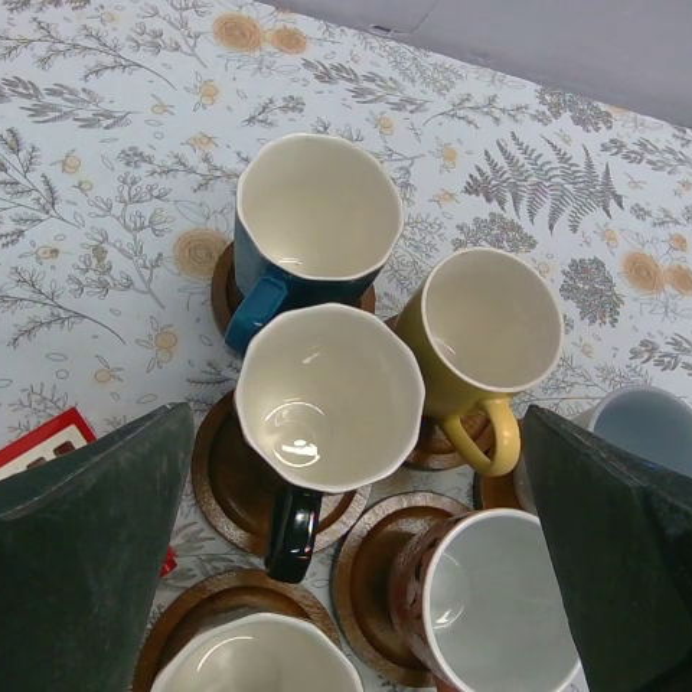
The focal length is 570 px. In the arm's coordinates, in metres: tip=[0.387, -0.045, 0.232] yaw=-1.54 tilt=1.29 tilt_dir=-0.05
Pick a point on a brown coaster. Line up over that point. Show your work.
Brown coaster: pixel (398, 518)
Going straight down, the gripper lands at: (298, 478)
Offset right in the image: about 0.081 m
Offset up in the image: about 0.000 m
Image right, in the arm's axes = (cos(yaw), sin(yaw)) = (cos(-1.54), sin(-1.54)) = (0.031, -1.000)
Image up, in the arm's axes = (-sin(yaw), cos(yaw)) = (1.000, 0.031)
Move = offset right * image right + offset up * image up = 0.081 * (0.031, -1.000) + 0.000 * (1.000, 0.031) = (0.003, -0.081) m
Target = tip + move = (0.387, -0.045) + (0.003, -0.081) = (0.390, -0.126) m
Distance to move = sqrt(0.003^2 + (-0.081)^2) = 0.081 m
Lined up before the move (within 0.02 m)? 0.081 >= 0.02, so no
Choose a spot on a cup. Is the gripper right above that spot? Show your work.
Cup: pixel (319, 222)
Going straight down, the gripper lands at: (298, 478)
Offset right in the image: about 0.009 m
Offset up in the image: about 0.145 m
Image right, in the arm's axes = (cos(yaw), sin(yaw)) = (cos(-1.54), sin(-1.54)) = (0.031, -1.000)
Image up, in the arm's axes = (-sin(yaw), cos(yaw)) = (1.000, 0.031)
Move = offset right * image right + offset up * image up = 0.009 * (0.031, -1.000) + 0.145 * (1.000, 0.031) = (0.145, -0.005) m
Target = tip + move = (0.387, -0.045) + (0.145, -0.005) = (0.532, -0.050) m
Distance to move = sqrt(0.145^2 + (-0.005)^2) = 0.145 m
Lined up (within 0.02 m)? 0.145 >= 0.02, so no
